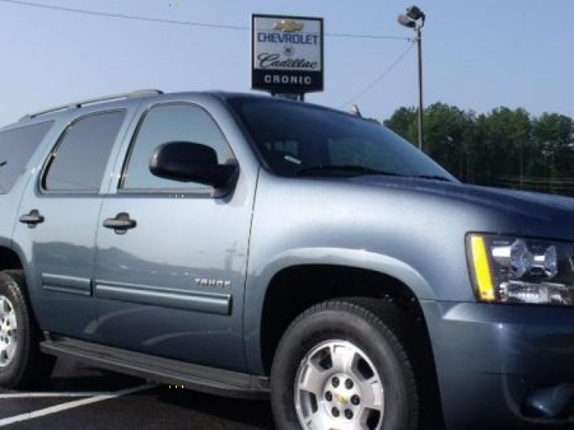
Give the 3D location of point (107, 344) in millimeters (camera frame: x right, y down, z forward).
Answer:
(-1042, 752, 4374)

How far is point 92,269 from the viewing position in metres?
4.32

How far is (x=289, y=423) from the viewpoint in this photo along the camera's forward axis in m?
3.32

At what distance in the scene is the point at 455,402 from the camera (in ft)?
9.37

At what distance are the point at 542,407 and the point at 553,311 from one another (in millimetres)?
374

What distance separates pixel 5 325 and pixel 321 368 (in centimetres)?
282

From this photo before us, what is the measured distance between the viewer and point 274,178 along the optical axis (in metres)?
3.59

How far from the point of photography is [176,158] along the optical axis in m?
3.56

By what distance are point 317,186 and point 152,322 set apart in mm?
1223

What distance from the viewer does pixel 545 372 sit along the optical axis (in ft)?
9.01

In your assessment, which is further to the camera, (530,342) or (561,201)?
(561,201)

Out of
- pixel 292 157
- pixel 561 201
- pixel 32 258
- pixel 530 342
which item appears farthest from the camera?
pixel 32 258

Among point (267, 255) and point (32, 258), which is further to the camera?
point (32, 258)

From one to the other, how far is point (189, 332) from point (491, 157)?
4258cm

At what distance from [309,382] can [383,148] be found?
5.73 ft

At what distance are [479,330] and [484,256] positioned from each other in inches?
11.4

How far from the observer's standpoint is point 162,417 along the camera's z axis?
4.42 m

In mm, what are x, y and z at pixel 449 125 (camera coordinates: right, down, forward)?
(9696, -5340, 44349)

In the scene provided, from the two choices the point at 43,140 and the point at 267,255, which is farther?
the point at 43,140

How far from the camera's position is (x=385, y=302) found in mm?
3198

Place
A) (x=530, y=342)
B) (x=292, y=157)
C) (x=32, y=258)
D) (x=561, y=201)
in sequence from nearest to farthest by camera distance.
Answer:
1. (x=530, y=342)
2. (x=561, y=201)
3. (x=292, y=157)
4. (x=32, y=258)

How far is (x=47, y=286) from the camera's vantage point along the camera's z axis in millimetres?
4673

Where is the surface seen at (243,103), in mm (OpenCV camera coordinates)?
(-234, -606, 4122)
